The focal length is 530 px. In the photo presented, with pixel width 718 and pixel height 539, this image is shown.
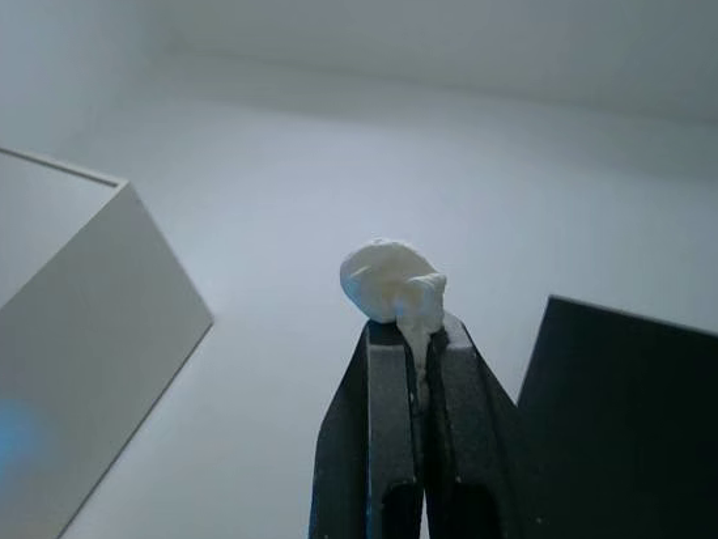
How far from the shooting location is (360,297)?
0.349 feet

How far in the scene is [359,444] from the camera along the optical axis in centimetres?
7.2

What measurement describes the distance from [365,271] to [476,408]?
4.0cm

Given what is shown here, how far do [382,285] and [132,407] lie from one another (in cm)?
87.2

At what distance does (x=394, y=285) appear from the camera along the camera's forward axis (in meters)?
0.095

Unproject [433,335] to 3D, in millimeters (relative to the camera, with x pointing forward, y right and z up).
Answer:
(86, 12, -11)

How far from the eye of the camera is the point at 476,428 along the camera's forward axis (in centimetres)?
7.1

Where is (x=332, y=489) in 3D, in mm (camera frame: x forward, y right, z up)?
(67, -3, -27)

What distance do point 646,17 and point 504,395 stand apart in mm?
1056

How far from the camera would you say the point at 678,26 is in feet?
2.924

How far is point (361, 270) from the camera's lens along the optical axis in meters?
0.107

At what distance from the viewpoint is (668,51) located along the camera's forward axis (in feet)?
3.045

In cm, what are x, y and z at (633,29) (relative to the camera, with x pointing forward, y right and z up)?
(91.9, 49.1, 42.9)

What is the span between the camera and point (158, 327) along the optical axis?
85.9 centimetres

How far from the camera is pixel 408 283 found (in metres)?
0.092
